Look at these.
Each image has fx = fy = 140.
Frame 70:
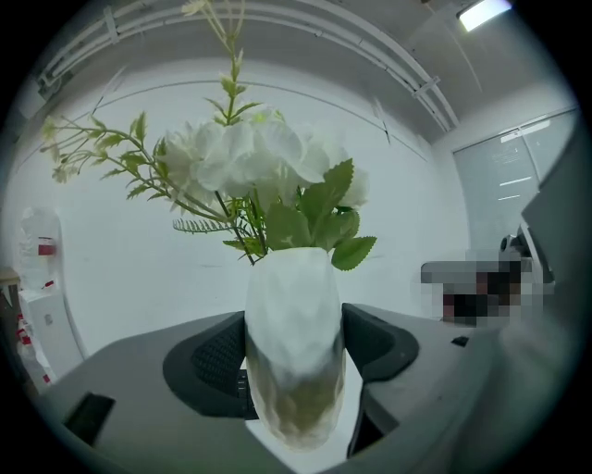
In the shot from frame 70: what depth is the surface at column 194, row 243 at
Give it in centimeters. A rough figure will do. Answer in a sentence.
The range from the camera to the surface at column 194, row 243 is 54 centimetres.
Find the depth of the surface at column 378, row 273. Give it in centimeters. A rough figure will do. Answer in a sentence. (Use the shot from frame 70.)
The surface at column 378, row 273 sits 86 centimetres from the camera.
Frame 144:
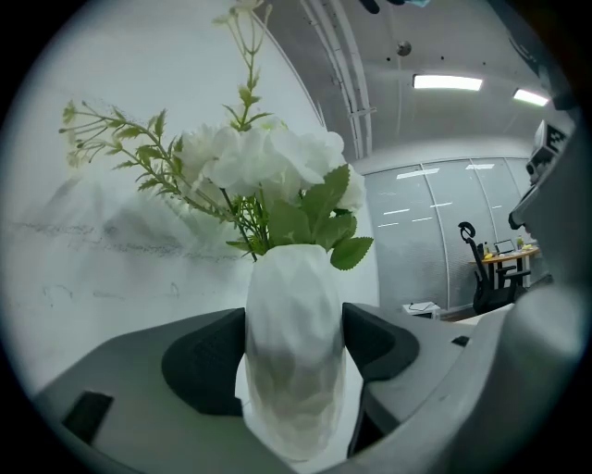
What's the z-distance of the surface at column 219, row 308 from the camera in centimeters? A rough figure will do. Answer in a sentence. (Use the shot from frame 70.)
Seen from the camera, the surface at column 219, row 308 lies at a depth of 54 centimetres.
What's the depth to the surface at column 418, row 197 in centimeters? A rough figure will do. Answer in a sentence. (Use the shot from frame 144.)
From the lens, the surface at column 418, row 197 is about 196 centimetres away.
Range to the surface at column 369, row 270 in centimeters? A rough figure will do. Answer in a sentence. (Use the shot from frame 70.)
The camera is separated from the surface at column 369, row 270 by 83 centimetres.
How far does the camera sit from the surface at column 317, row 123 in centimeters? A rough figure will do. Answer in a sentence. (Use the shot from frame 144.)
Measured from the camera, the surface at column 317, row 123 is 111 centimetres away.
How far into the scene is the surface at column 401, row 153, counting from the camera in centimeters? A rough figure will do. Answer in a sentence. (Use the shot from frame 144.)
The surface at column 401, row 153 lies at roughly 207 centimetres from the camera.
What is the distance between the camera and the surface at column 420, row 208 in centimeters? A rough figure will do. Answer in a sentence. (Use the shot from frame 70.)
From the lens, the surface at column 420, row 208 is about 116 centimetres away.
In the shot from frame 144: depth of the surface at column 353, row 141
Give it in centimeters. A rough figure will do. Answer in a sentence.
The camera sees the surface at column 353, row 141 at a depth of 218 centimetres.
